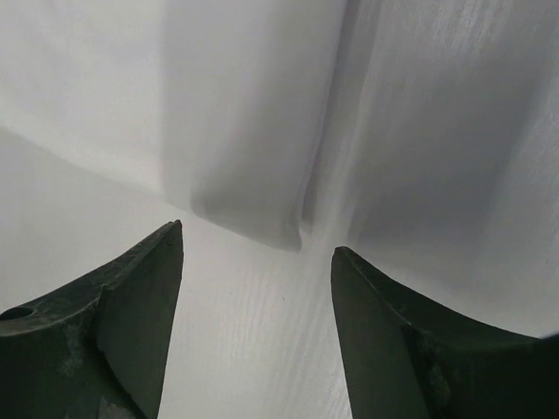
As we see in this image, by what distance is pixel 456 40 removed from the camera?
113mm

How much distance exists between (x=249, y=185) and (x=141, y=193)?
6.5cm

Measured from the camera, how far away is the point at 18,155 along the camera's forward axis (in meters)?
0.24

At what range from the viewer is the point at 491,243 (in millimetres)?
131

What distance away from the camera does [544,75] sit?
10.7cm

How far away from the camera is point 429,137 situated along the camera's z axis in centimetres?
12.6

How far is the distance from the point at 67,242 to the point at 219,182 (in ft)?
0.46

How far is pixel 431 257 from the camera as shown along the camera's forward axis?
0.14m

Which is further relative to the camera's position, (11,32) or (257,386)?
(257,386)

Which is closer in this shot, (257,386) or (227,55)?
(227,55)

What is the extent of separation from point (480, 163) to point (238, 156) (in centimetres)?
8.1

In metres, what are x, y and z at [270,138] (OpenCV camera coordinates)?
(-0.003, -0.025, 0.147)

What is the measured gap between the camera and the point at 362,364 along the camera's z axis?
0.335 ft

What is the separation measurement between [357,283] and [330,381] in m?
0.10

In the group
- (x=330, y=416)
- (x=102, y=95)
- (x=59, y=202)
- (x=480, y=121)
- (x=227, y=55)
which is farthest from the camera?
(x=59, y=202)

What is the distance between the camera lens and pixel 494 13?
0.11 metres

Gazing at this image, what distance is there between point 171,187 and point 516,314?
138 mm

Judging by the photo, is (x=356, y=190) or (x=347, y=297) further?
(x=356, y=190)

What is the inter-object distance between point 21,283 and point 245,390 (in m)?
0.20

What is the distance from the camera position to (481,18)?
108mm

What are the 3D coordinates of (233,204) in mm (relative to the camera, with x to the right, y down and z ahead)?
(-19, -2, 167)

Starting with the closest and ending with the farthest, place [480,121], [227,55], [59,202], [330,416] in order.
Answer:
1. [480,121]
2. [227,55]
3. [330,416]
4. [59,202]

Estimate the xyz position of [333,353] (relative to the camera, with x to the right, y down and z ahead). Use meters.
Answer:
(0.023, 0.062, 0.181)
